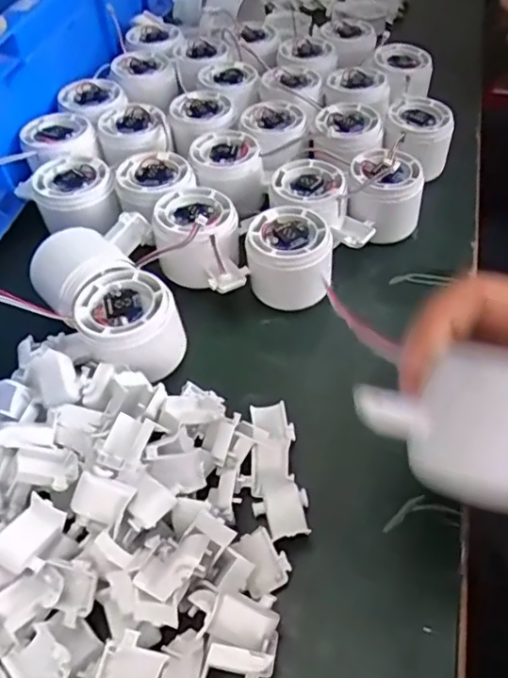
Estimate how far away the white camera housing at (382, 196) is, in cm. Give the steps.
Edges: (385, 149), (385, 244)
Physical size ≈ 7.3 cm
Size in the image = 244 - 149 = 95 px
Focal length ≈ 570 px
Depth = focal length · physical size / size in the image = 570 · 7.3 / 95 = 43.8 cm
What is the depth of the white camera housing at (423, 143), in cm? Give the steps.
Edges: (426, 97), (426, 182)
Physical size ≈ 7.3 cm
Size in the image = 182 - 97 = 85 px
Depth = focal length · physical size / size in the image = 570 · 7.3 / 85 = 49.0 cm
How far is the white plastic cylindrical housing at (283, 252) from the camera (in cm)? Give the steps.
Edges: (288, 205), (288, 311)
Physical size ≈ 7.4 cm
Size in the image = 311 - 205 = 106 px
Depth = focal length · physical size / size in the image = 570 · 7.4 / 106 = 39.8 cm
